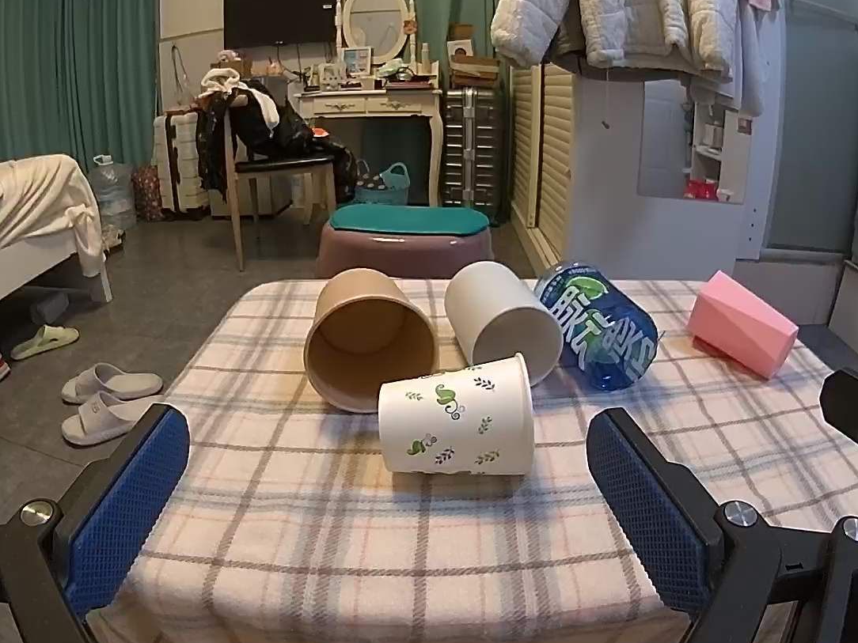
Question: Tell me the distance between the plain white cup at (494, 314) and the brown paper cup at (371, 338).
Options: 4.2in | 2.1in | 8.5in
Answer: 4.2in

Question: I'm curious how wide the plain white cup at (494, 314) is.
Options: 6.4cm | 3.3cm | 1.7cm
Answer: 6.4cm

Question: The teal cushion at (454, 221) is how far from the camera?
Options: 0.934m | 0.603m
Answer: 0.934m

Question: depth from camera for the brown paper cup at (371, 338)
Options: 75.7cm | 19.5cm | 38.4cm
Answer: 38.4cm

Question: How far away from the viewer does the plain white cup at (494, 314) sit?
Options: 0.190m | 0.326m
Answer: 0.326m

